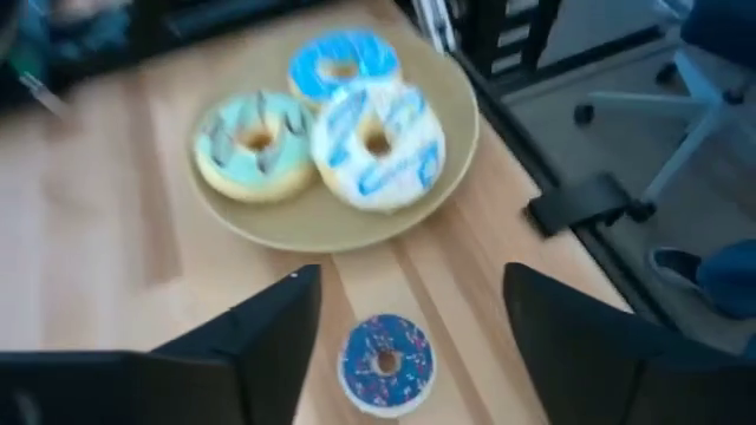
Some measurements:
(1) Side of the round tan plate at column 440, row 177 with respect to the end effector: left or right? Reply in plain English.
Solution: The round tan plate at column 440, row 177 lies to the gripper's right.
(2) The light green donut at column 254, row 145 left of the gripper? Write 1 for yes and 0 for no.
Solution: 1
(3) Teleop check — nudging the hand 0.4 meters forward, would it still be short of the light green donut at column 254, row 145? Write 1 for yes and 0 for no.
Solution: 0
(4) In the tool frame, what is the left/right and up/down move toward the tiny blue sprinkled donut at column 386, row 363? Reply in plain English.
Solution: In the gripper's frame, pointing the fingers straight at the tiny blue sprinkled donut at column 386, row 363 calls for a shift of 0.3 inches left and 3.1 inches down.
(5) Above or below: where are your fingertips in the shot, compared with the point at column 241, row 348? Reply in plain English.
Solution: In the shot, the fingertips are above the point at column 241, row 348.
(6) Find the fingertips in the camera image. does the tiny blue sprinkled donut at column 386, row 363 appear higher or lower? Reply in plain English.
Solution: In the camera image, the tiny blue sprinkled donut at column 386, row 363 appears lower than the fingertips.
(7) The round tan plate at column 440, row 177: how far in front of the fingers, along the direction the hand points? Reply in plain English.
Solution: In the pointing direction, the distance still to close between the jaws and the round tan plate at column 440, row 177 is 5.2 inches.
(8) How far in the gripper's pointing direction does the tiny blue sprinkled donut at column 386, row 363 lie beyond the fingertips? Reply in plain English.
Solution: Along the gripper's pointing direction, the tiny blue sprinkled donut at column 386, row 363 lies ahead of the fingertips by 2.2 inches.
